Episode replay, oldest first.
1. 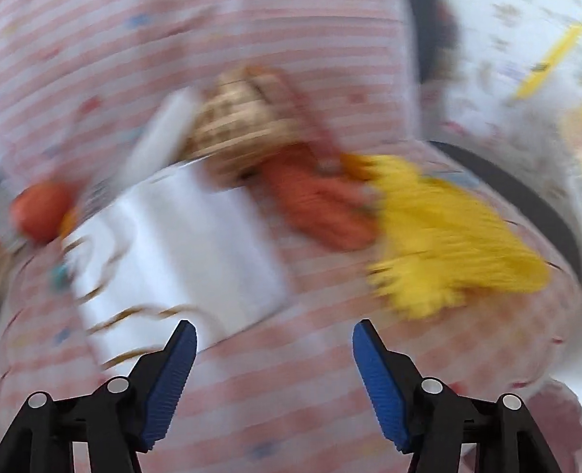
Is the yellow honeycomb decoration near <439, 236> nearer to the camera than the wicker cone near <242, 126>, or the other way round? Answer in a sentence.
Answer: It looks like the yellow honeycomb decoration is nearer.
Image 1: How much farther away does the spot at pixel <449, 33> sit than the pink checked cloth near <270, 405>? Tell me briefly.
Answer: Estimated 348 millimetres.
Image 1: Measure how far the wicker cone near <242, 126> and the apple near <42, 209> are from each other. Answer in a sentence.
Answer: It's about 236 millimetres.
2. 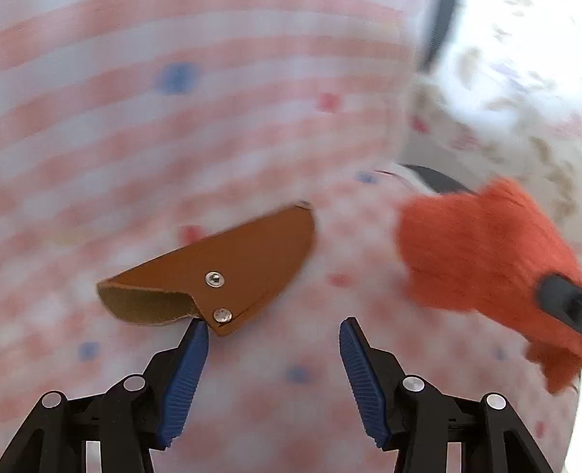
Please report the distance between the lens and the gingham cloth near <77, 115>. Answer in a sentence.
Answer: The camera is 79 millimetres from the gingham cloth near <77, 115>.
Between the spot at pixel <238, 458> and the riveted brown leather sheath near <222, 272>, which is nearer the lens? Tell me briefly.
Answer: The spot at pixel <238, 458>.
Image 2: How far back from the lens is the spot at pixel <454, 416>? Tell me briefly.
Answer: Roughly 63 millimetres.
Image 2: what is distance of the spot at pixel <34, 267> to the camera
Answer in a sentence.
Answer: I'd estimate 103 millimetres.
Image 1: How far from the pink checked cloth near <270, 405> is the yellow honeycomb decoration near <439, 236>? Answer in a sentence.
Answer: The distance is about 152 millimetres.
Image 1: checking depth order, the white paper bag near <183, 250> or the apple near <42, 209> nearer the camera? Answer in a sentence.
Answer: The white paper bag is nearer.
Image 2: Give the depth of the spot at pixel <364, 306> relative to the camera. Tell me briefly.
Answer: Close to 167 millimetres.
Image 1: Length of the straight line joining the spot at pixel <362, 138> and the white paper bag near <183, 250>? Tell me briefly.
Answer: Best guess: 326 millimetres.
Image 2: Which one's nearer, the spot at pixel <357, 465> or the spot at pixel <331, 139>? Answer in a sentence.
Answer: The spot at pixel <357, 465> is nearer.
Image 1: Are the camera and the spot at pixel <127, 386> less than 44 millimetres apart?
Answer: No.
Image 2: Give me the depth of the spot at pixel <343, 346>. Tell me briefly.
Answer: About 111 millimetres.
